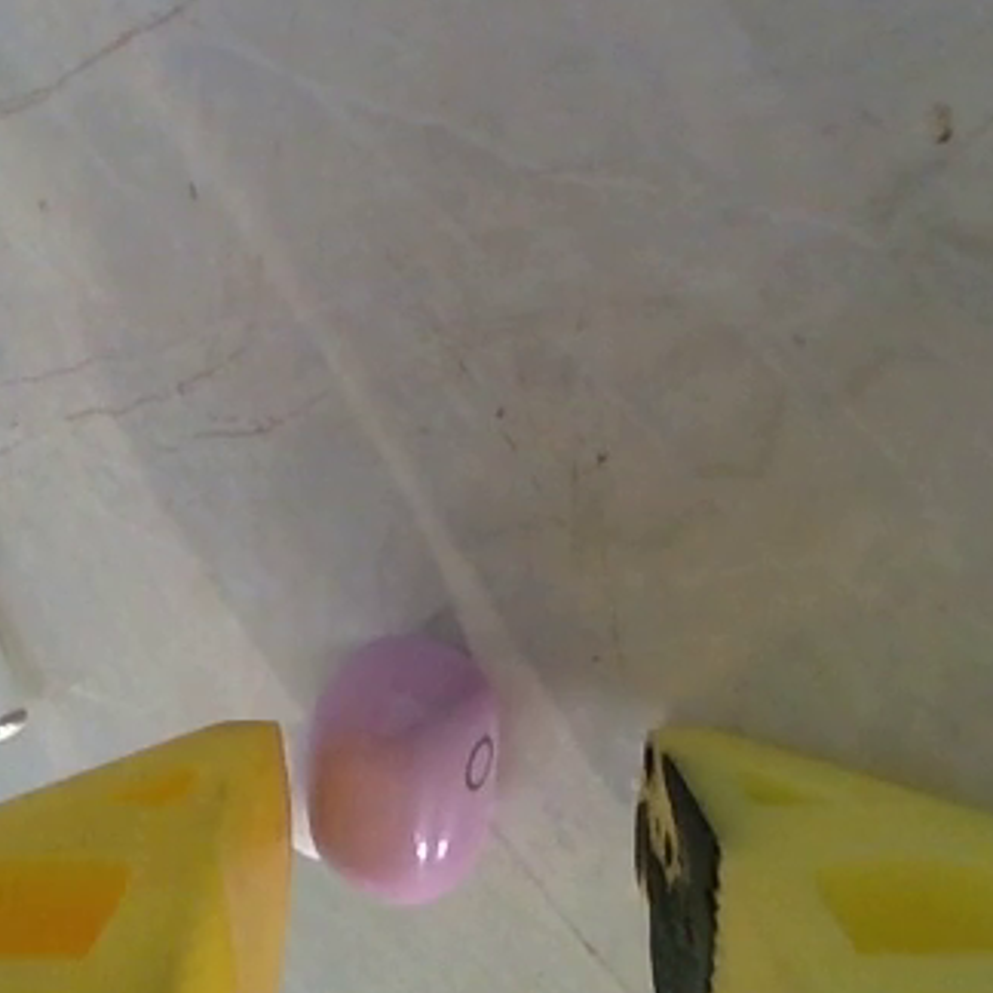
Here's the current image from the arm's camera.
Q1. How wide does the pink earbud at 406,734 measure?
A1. About 0.015 m.

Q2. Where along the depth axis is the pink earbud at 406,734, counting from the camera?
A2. Approximately 0.094 m.

